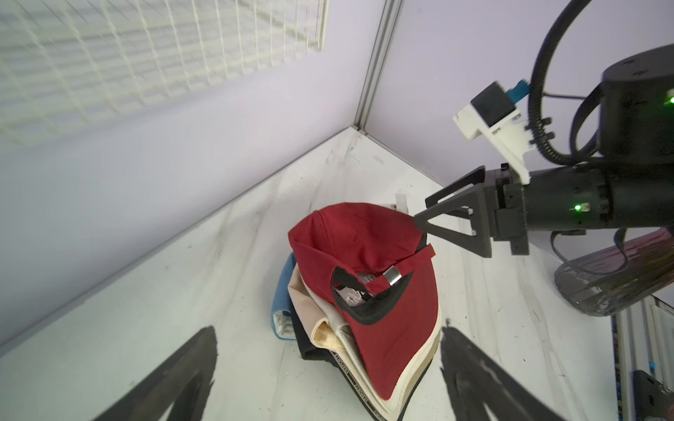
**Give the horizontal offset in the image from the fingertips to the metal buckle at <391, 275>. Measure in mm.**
right: 82

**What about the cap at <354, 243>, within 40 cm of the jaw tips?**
yes

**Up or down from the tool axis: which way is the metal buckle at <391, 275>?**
down

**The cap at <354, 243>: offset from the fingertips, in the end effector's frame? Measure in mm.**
right: 32, down: 107 and forward: 218

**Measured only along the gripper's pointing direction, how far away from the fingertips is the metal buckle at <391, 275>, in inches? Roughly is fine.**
7

